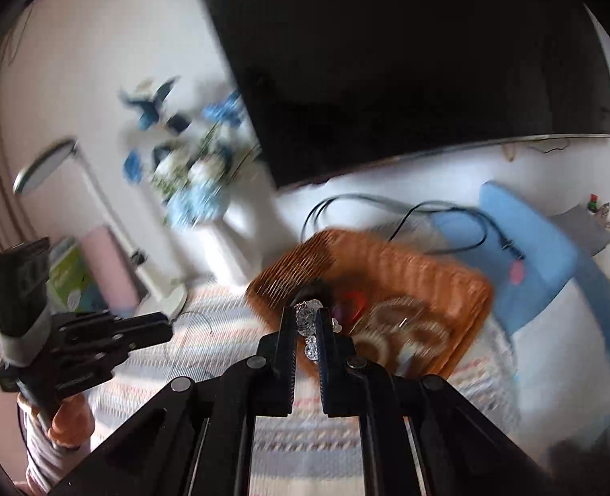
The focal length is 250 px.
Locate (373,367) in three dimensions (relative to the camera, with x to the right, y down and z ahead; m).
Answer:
(0.023, 0.039, 0.072)

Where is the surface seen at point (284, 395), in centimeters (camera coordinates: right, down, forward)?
(-0.6, 4.5, 6.5)

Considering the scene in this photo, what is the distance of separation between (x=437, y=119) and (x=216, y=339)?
488 mm

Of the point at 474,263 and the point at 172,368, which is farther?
the point at 172,368

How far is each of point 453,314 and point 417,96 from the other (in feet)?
0.945

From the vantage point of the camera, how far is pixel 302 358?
0.222 m

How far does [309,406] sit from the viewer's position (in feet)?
0.774

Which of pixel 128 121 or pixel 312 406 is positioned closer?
pixel 312 406

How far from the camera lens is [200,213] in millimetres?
351

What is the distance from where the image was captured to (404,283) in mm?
308

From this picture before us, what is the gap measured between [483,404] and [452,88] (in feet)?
1.297

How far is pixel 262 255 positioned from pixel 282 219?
0.312 ft

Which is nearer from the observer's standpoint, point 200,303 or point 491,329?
point 491,329

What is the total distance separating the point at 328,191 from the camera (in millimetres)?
463

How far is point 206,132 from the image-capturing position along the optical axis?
0.382 metres

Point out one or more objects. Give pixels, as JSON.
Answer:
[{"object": "clear crystal bead bracelet", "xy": [308, 333]}]

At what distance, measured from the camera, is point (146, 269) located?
478 millimetres

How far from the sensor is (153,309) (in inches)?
19.44
